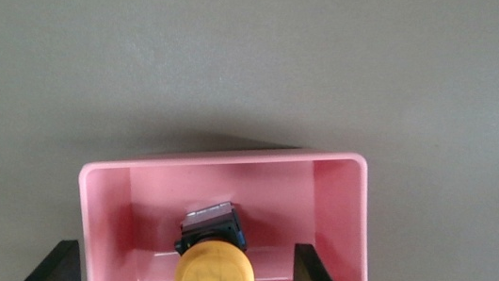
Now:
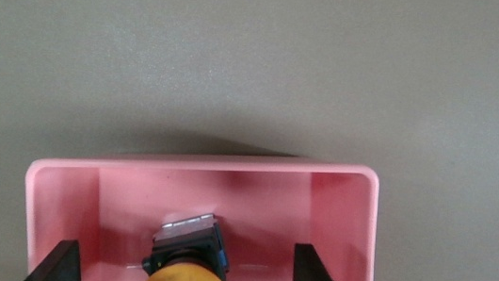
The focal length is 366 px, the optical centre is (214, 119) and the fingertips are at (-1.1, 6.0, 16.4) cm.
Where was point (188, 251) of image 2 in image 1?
[213, 232]
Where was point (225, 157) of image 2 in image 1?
[237, 152]
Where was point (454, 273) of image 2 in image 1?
[443, 242]
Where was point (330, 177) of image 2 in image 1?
[328, 164]
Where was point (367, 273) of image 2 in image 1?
[362, 247]
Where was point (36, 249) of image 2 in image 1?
[90, 236]
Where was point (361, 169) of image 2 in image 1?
[352, 155]
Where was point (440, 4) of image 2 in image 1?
[418, 8]
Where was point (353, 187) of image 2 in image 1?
[347, 171]
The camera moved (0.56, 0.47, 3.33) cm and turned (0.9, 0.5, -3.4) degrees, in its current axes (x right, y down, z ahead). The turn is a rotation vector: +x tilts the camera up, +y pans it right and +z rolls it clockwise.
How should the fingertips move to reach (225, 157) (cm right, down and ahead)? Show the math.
In image 1: (237, 152)
Lens distortion: small
Without the rotation = (237, 152) rotated by (-0.9, -0.5, 3.4) degrees = (232, 159)
Shift in x = 232 - 225 = 7 px, too small to triangulate
Estimated depth ≈ 20.1 cm
Right of the camera = (x - centre x) × depth / focal length = (225 - 214) × 20.1 / 366 = 0.6 cm
Down from the camera = (y - centre y) × depth / focal length = (157 - 119) × 20.1 / 366 = 2.1 cm
From the fingertips = (right, down, depth) - fingertips = (0.6, 2.1, 20.1) - (-1.1, 6.0, 16.4) = (1.7, -3.9, 3.7) cm
Between the fingers? no
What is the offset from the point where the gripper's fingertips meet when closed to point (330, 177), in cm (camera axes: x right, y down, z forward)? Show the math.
In image 1: (328, 164)
Lens distortion: small
Without the rotation = (328, 164) rotated by (-0.9, -0.5, 3.4) degrees = (322, 176)
Shift in x = 322 - 330 = -8 px, too small to triangulate
Estimated depth ≈ 19.3 cm
Right of the camera = (x - centre x) × depth / focal length = (330 - 214) × 19.3 / 366 = 6.1 cm
Down from the camera = (y - centre y) × depth / focal length = (177 - 119) × 19.3 / 366 = 3.1 cm
From the fingertips = (right, down, depth) - fingertips = (6.1, 3.1, 19.3) - (-1.1, 6.0, 16.4) = (7.2, -2.9, 2.9) cm
Between the fingers? no
